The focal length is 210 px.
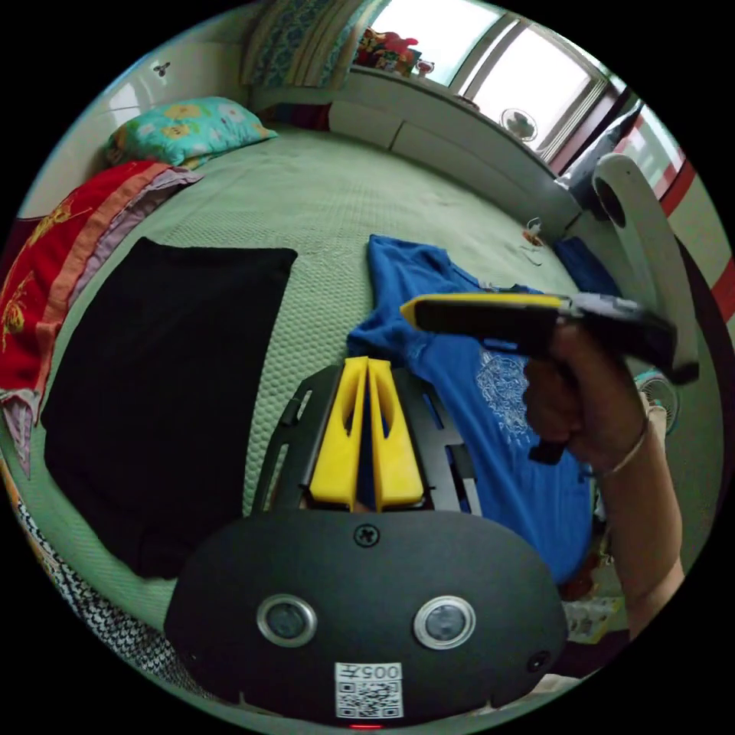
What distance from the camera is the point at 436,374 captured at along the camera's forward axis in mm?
323

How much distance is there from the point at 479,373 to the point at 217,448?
1.340ft

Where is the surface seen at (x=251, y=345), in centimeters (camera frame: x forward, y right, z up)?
(24.0, -14.7, 3.5)

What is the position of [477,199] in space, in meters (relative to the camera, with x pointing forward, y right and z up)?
(1.115, 0.754, 1.238)

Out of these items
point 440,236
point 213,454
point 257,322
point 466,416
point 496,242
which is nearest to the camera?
point 213,454

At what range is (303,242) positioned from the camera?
35.0cm

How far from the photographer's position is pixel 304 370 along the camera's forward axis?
259 mm

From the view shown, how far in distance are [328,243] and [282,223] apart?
12.2 centimetres

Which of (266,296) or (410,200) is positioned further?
(410,200)

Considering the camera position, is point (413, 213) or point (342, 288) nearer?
point (342, 288)

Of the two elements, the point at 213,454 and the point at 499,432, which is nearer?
the point at 213,454

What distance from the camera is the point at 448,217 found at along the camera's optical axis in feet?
2.241

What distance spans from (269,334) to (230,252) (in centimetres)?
18.0

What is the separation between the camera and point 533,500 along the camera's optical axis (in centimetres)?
30.3

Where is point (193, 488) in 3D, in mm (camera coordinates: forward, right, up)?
(160, -188, -120)

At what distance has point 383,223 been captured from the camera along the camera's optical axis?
45.6 cm

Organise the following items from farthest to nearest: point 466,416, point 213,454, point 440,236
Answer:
1. point 440,236
2. point 466,416
3. point 213,454

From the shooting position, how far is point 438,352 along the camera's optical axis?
34.0 centimetres

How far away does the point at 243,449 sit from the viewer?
200 millimetres

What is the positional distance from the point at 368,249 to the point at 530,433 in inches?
18.86

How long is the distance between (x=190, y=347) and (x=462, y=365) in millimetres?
404

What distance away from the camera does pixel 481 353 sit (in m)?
0.376

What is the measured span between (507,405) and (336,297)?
36.4 cm
